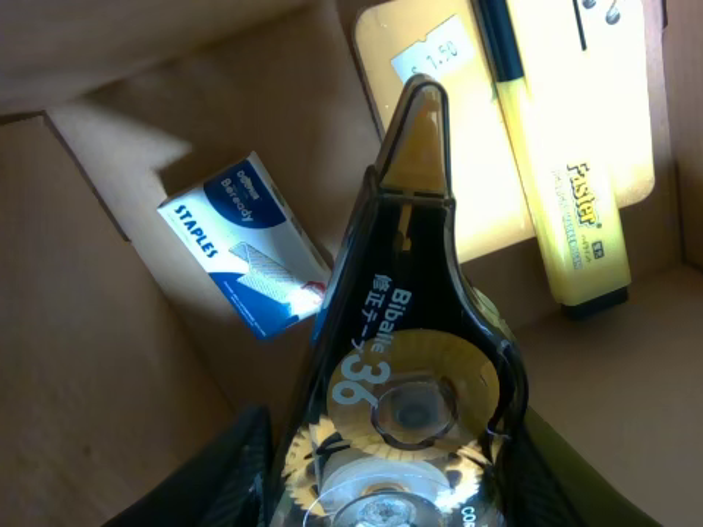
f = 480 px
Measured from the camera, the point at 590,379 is 14.6 centimetres away.
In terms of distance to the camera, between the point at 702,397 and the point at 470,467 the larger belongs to the point at 702,397.
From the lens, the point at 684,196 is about 15.8 centimetres away.
